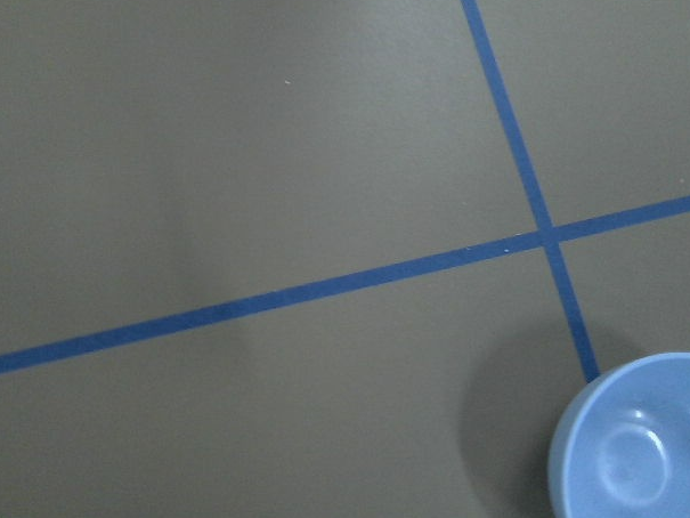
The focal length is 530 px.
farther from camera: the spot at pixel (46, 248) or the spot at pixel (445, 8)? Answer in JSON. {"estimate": "spot at pixel (445, 8)"}
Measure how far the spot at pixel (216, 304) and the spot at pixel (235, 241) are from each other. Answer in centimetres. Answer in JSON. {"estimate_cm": 3.8}
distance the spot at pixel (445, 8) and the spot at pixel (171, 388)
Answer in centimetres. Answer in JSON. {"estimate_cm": 29.1}
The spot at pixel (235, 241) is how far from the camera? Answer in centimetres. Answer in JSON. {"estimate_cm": 31.1}
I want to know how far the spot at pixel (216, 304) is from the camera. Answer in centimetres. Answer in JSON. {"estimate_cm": 30.4}
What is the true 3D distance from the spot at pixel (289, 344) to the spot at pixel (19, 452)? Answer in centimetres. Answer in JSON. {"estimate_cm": 15.5}
